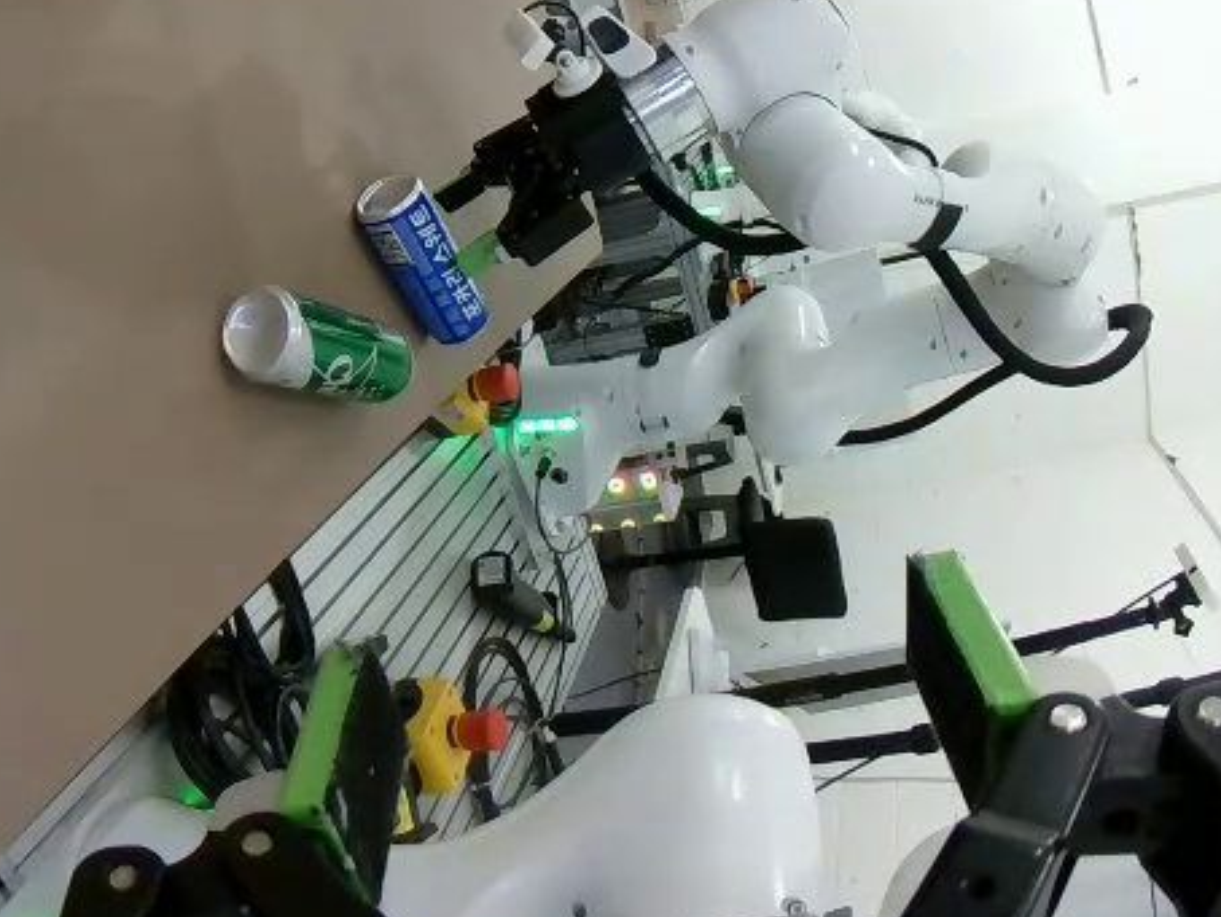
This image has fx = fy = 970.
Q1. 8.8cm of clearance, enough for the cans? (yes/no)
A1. yes

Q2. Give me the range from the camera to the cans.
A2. 68.4cm

